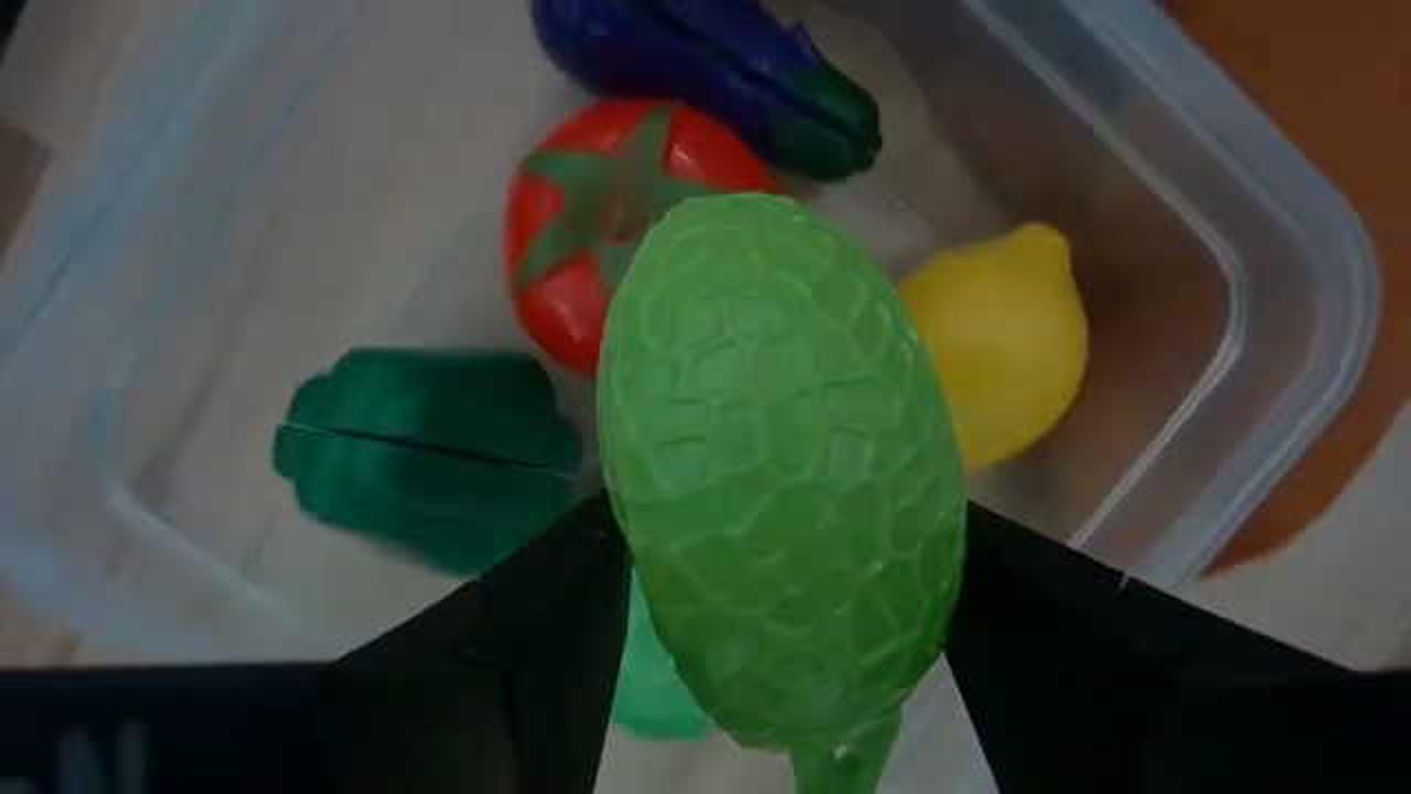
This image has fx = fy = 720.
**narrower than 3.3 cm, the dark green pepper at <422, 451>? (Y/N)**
N

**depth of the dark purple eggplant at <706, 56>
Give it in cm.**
13.1 cm

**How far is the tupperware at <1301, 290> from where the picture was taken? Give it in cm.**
11.4 cm

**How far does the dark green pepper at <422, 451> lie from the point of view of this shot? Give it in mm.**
120 mm

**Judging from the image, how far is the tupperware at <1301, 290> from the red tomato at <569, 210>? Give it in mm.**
120 mm

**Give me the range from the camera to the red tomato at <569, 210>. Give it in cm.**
11.9 cm

